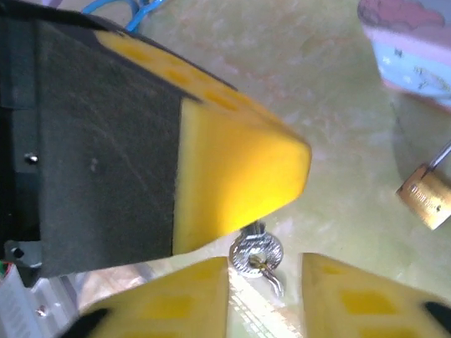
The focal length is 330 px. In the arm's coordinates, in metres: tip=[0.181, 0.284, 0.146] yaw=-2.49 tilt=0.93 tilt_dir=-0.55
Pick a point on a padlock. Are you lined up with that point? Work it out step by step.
Padlock: pixel (434, 197)
Spot straight below the gripper: (360, 275)
Error right in the picture ≈ 0.050 m
Error up in the picture ≈ 0.040 m
Picture right, in the arm's axes = (cos(yaw), sin(yaw)) = (cos(-2.49), sin(-2.49)) = (-0.795, -0.606)
Picture up, in the arm's axes = (-sin(yaw), cos(yaw)) = (0.606, -0.795)
Move = error right × picture right + error up × picture up = 0.050 × (-0.795, -0.606) + 0.040 × (0.606, -0.795) = (-0.016, -0.062) m
Goal = tip + move = (0.181, 0.284) + (-0.016, -0.062) = (0.165, 0.222) m
Distance to move = √((-0.016)² + (-0.062)²) = 0.064 m
Lined up (within 0.02 m)? 0.064 ≥ 0.02, so no
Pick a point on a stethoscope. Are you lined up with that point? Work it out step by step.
Stethoscope: pixel (150, 2)
Spot straight below the gripper: (360, 275)
Error right in the picture ≈ -0.208 m
Error up in the picture ≈ 0.321 m
Picture right, in the arm's axes = (cos(yaw), sin(yaw)) = (cos(-2.49), sin(-2.49)) = (-0.795, -0.606)
Picture up, in the arm's axes = (-sin(yaw), cos(yaw)) = (0.606, -0.795)
Move = error right × picture right + error up × picture up = -0.208 × (-0.795, -0.606) + 0.321 × (0.606, -0.795) = (0.360, -0.129) m
Goal = tip + move = (0.181, 0.284) + (0.360, -0.129) = (0.541, 0.155) m
Distance to move = √(0.360² + (-0.129)²) = 0.382 m
Lined up (within 0.02 m)? 0.382 ≥ 0.02, so no
